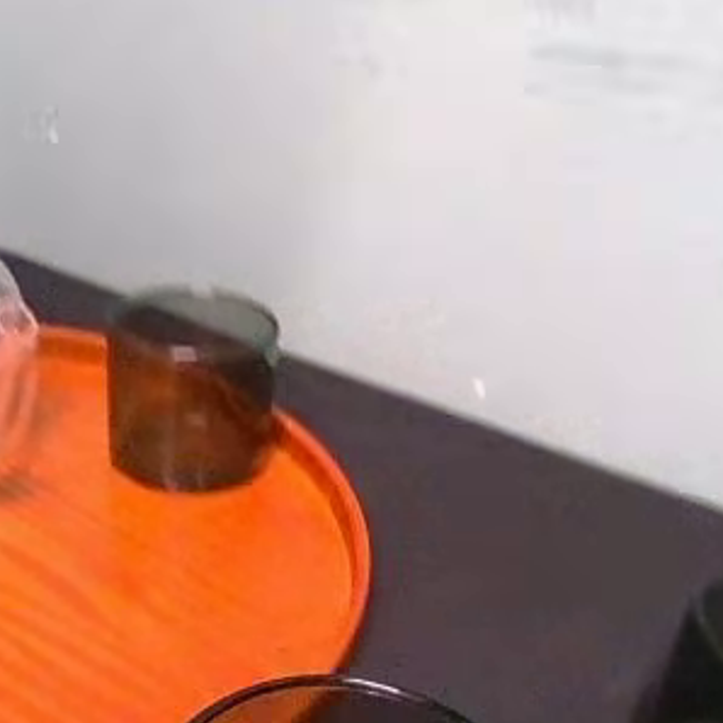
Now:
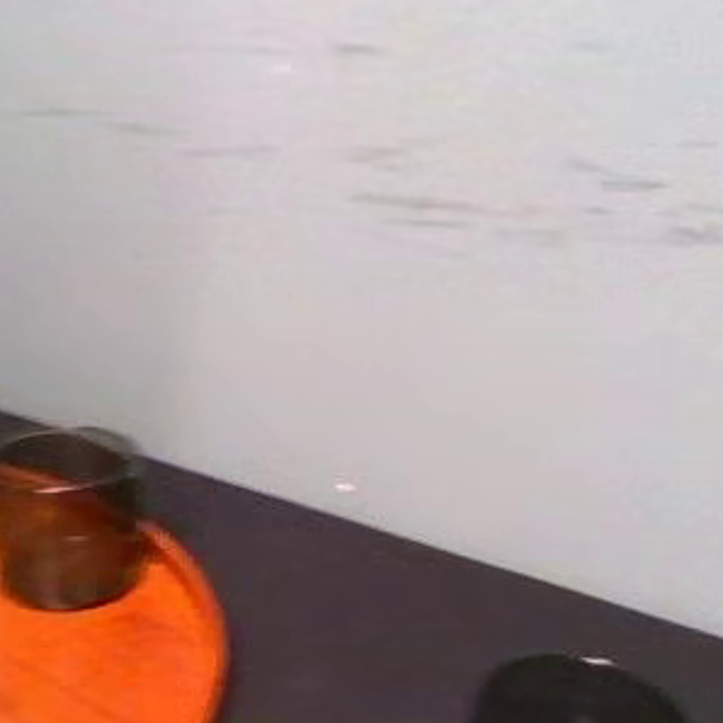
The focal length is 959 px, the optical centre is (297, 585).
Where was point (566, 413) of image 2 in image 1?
out of view
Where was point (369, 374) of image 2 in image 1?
[525, 258]
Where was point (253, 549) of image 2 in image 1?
[383, 444]
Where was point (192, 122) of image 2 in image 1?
out of view
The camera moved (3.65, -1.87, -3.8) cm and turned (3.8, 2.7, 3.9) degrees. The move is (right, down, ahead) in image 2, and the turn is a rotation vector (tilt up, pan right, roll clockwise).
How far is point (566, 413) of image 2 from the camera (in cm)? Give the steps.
Match in image 1: out of view, so can't triangulate
Depth ≈ 44.0 cm
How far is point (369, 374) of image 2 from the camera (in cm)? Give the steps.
Match in image 1: (525, 258)
Lens distortion: small
Corrected for the turn = (525, 258) rotated by (-3.8, -2.7, -3.9) degrees = (454, 318)
Parallax in x = 454 − 369 = 85 px
Pixels from centre = 454 − 297 = 157 px
Depth = (focal length × move right − pixels from centre × move ahead) ÷ parallax = (959 × 3.65 − 157 × (-3.8)) ÷ 85 = (3500.35 − (-596.6)) ÷ 85 = 4096.95 ÷ 85 = 48.2 cm
